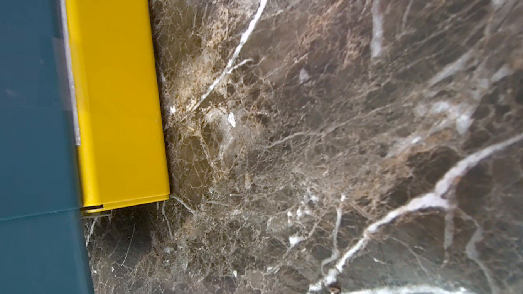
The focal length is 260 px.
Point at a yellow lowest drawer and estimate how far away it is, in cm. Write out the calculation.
Pixel: (115, 83)
Edge pixels: (73, 77), (155, 69)
Apparent size = √((155 − 73)² + (77 − 69)²) = 82 px
Physical size ≈ 7.0 cm
Depth = focal length × physical size / apparent size = 260 × 7.0 / 82 = 22.2 cm
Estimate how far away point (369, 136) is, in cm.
15.3
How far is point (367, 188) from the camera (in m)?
0.155
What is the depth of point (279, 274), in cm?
19.4
